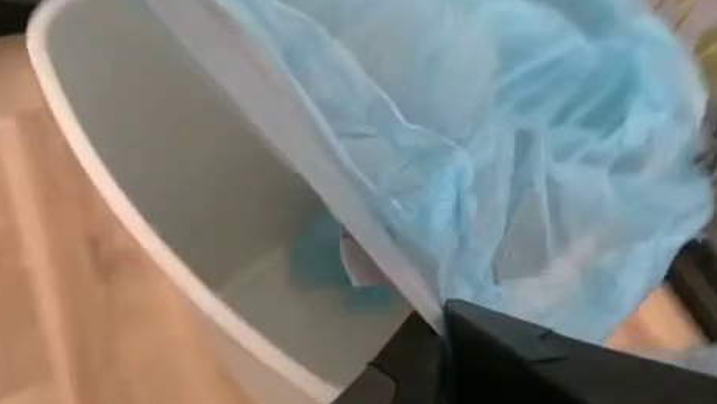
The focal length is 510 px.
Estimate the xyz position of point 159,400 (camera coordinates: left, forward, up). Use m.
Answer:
(0.149, 0.378, -0.149)

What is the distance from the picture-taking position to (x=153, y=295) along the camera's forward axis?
1.369 ft

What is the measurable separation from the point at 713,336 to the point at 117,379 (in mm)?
554

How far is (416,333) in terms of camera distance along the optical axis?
0.085 metres

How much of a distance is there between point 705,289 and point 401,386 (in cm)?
56.8

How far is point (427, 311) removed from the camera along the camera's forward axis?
0.096 metres

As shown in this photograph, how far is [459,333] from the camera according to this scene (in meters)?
0.087

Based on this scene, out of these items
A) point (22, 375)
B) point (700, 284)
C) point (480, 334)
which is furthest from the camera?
point (700, 284)

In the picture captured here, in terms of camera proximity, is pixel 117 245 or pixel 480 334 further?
pixel 117 245

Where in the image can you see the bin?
[187, 245]

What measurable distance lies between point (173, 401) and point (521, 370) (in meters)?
0.373

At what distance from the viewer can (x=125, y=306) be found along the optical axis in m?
0.409

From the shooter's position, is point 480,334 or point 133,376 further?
point 133,376

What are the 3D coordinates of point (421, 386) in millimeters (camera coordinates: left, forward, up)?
(-9, 67, -25)

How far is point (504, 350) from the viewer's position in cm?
7.3

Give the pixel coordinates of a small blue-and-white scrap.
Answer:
(331,255)

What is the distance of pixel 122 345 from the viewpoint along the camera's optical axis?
39.4 cm

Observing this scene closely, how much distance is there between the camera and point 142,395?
0.378 m

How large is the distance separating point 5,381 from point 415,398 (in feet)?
1.363
